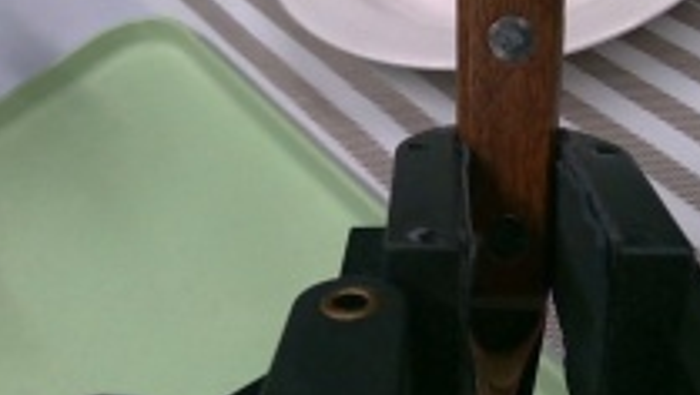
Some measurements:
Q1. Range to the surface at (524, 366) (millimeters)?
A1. Its depth is about 94 mm.

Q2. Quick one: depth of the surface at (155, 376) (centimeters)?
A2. Roughly 26.1 cm.

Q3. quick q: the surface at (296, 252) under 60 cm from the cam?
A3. Yes

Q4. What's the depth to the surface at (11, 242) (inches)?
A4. Somewhere near 12.5 in.

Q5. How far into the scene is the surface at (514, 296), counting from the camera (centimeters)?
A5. The depth is 9.0 cm.

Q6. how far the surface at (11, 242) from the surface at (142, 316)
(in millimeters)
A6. My estimate is 80 mm.

